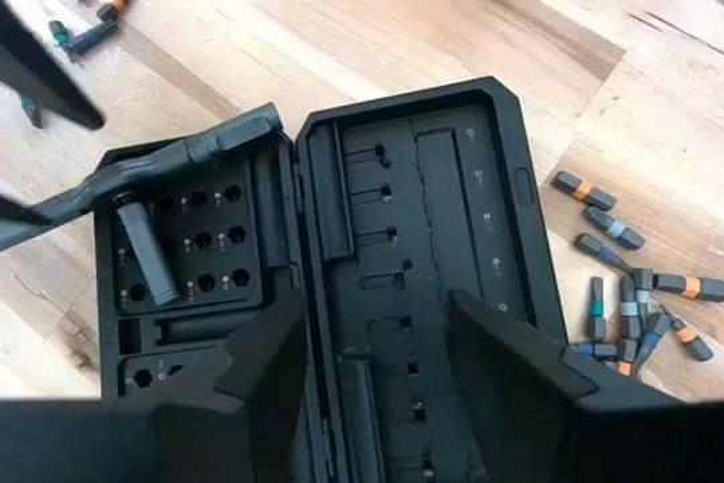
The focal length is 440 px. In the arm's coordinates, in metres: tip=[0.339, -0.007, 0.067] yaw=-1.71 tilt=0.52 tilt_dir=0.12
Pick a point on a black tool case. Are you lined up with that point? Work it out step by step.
Black tool case: pixel (382, 255)
Spot straight below the gripper: (391, 312)
Gap right in the image ≈ -0.003 m
Gap up in the image ≈ 0.023 m
Image right, in the arm's axes = (cos(yaw), sin(yaw)) = (cos(-1.71), sin(-1.71)) = (-0.139, -0.990)
Image up, in the arm's axes = (-sin(yaw), cos(yaw)) = (0.990, -0.139)
Move = gap right · image right + gap up · image up = -0.003 · (-0.139, -0.990) + 0.023 · (0.990, -0.139) = (0.023, 0.000) m
Target = tip + move = (0.339, -0.007) + (0.023, 0.000) = (0.362, -0.007) m
Distance to move = √(0.023² + 0.000²) = 0.023 m
Lined up (within 0.02 m)? 0.023 ≥ 0.02, so no
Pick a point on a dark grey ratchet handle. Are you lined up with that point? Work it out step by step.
Dark grey ratchet handle: pixel (115, 181)
Spot straight below the gripper: (391, 312)
Gap right in the image ≈ -0.108 m
Gap up in the image ≈ 0.051 m
Image right, in the arm's axes = (cos(yaw), sin(yaw)) = (cos(-1.71), sin(-1.71)) = (-0.139, -0.990)
Image up, in the arm's axes = (-sin(yaw), cos(yaw)) = (0.990, -0.139)
Move = gap right · image right + gap up · image up = -0.108 · (-0.139, -0.990) + 0.051 · (0.990, -0.139) = (0.066, 0.100) m
Target = tip + move = (0.339, -0.007) + (0.066, 0.100) = (0.405, 0.093) m
Distance to move = √(0.066² + 0.100²) = 0.120 m
Lined up (within 0.02 m)? 0.120 ≥ 0.02, so no
